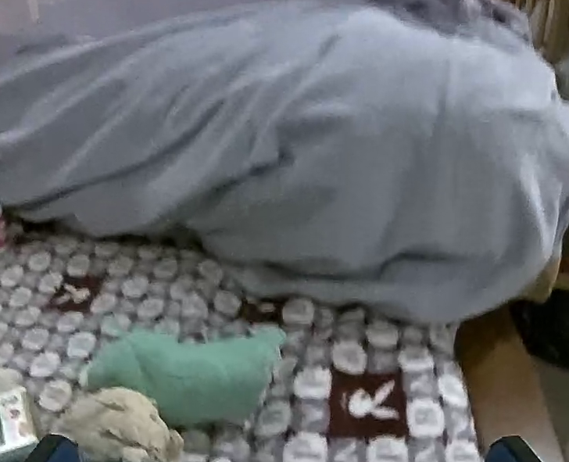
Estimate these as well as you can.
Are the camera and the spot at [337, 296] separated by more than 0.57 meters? no
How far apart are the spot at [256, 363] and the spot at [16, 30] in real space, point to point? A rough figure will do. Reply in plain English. My estimate is 0.54 meters.
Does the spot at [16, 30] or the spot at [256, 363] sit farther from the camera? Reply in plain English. The spot at [16, 30] lies farther out.
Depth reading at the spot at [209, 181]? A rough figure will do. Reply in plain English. Estimated at 0.37 meters.
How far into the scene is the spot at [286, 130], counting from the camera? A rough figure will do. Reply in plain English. Somewhere near 0.34 meters.
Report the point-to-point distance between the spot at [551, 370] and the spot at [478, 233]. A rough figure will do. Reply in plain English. Around 0.87 meters.
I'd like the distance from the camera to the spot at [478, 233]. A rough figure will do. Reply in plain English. Approximately 0.33 meters.
